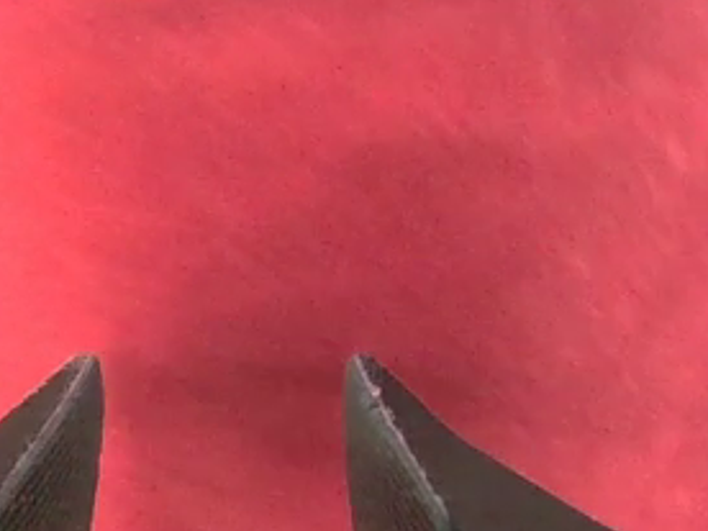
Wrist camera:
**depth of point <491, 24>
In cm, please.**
13.7 cm.

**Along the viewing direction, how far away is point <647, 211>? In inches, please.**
5.7 in.

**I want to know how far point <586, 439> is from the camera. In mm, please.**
161 mm.

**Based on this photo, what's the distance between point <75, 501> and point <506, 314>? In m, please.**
0.069 m.

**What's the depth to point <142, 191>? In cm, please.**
15.1 cm.

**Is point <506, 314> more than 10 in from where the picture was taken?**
No.

